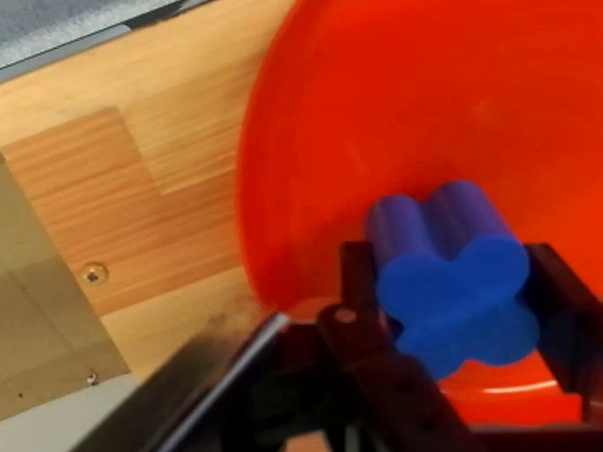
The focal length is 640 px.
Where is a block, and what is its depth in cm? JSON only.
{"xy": [453, 287], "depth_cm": 15.2}
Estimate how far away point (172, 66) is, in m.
0.179
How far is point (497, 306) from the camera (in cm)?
15.5
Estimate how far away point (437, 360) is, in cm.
15.7
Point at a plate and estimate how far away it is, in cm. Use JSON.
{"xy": [564, 96], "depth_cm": 18.5}
